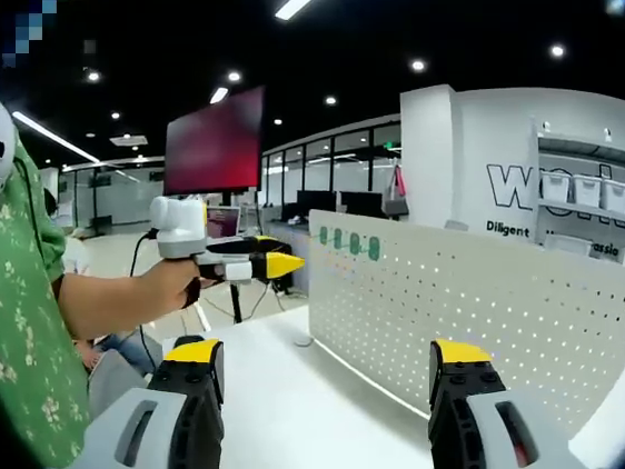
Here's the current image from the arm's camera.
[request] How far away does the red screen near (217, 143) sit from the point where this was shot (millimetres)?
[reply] 747 millimetres
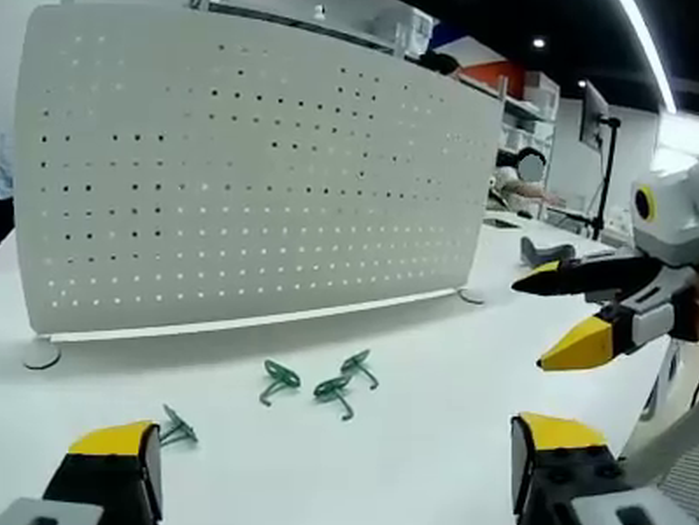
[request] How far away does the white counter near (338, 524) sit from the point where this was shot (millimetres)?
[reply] 215 millimetres
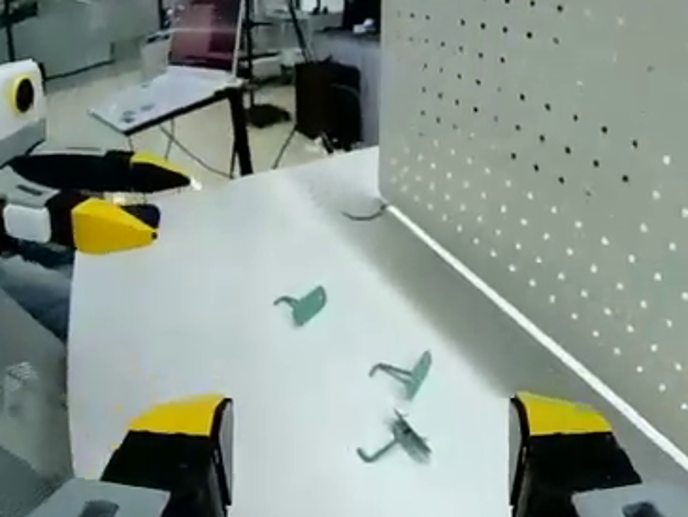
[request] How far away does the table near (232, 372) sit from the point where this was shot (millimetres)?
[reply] 326 millimetres
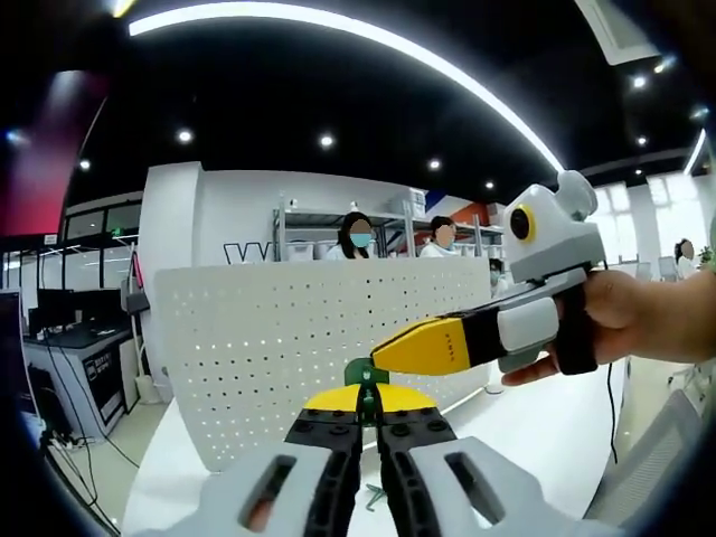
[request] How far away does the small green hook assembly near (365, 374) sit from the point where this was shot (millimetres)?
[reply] 120 millimetres
